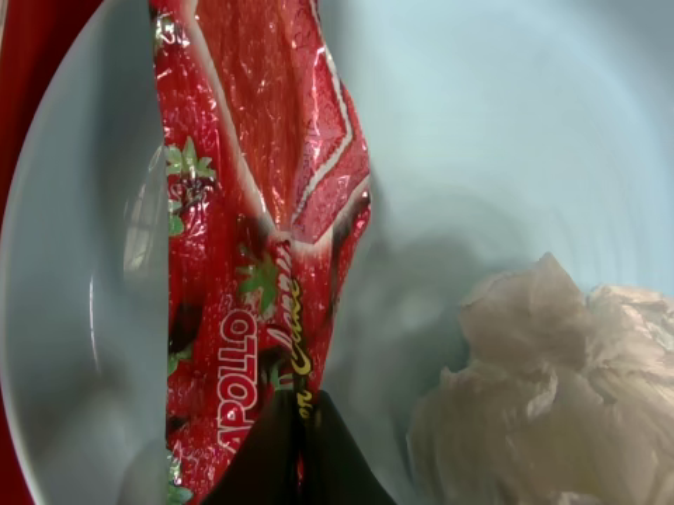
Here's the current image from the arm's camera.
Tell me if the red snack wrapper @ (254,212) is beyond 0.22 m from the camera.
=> no
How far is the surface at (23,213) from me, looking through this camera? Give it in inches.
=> 3.0 in
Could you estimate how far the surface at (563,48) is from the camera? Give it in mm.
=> 116 mm
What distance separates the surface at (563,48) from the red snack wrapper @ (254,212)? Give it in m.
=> 0.088 m
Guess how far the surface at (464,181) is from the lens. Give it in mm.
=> 117 mm
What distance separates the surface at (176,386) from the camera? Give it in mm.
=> 89 mm
